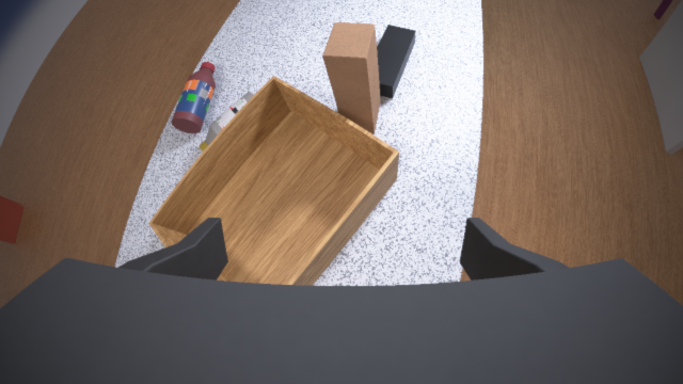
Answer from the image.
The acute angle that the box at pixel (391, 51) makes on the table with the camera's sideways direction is 67 deg.
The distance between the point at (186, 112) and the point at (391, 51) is 365 millimetres.
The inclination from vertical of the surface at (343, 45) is 90 deg.
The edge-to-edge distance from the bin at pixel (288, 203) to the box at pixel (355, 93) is 17 millimetres.
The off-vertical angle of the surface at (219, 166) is 0 deg.
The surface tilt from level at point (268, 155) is 0 deg.
